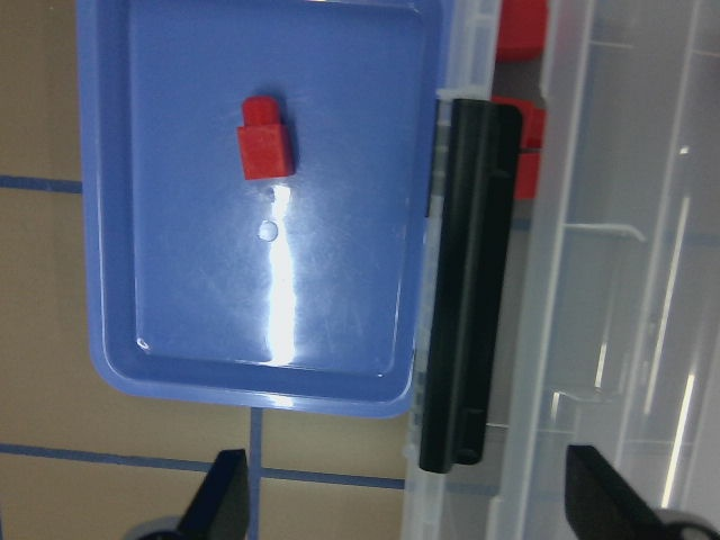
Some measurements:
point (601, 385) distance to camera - 17.1 inches
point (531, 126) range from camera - 14.0 inches
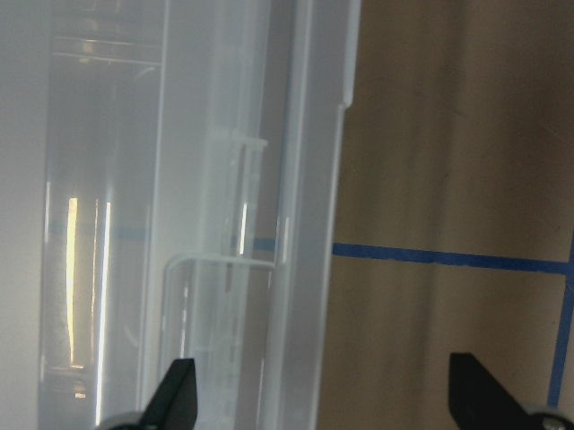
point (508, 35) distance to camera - 12.6 inches
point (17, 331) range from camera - 12.1 inches
